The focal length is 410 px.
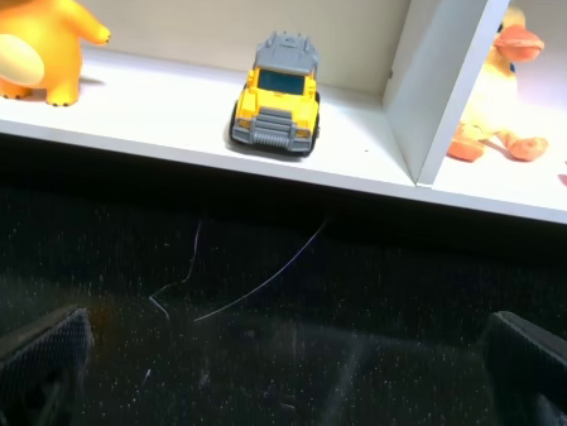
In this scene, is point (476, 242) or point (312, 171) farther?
point (476, 242)

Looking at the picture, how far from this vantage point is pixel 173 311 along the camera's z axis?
0.941 ft

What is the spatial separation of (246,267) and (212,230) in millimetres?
55

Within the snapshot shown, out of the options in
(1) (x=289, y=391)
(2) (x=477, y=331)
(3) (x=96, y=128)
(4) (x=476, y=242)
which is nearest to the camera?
(1) (x=289, y=391)

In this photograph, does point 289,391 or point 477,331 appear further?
point 477,331

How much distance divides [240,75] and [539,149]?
0.289 meters

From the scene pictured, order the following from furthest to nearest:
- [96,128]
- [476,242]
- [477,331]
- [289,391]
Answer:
[476,242]
[477,331]
[96,128]
[289,391]

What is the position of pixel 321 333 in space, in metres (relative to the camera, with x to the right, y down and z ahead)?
(0.027, 0.086, 0.294)

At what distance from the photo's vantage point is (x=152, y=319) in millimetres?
278

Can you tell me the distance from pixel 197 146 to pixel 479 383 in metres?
0.253

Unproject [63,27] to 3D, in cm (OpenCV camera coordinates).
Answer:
(-16.0, -13.5, 28.7)

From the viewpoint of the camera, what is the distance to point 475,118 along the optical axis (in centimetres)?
34.4

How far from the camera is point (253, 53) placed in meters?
0.438

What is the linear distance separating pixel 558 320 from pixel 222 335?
0.276 metres

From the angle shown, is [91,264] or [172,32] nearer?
[91,264]

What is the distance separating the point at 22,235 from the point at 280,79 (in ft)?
0.798

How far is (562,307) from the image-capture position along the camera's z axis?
0.361 m

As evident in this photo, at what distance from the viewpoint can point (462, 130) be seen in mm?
347

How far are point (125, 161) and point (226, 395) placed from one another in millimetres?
294

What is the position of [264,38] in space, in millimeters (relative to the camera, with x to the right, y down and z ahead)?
(-20, -183, 428)

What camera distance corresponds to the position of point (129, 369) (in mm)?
244

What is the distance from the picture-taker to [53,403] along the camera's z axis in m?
0.082

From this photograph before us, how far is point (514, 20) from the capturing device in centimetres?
33.6
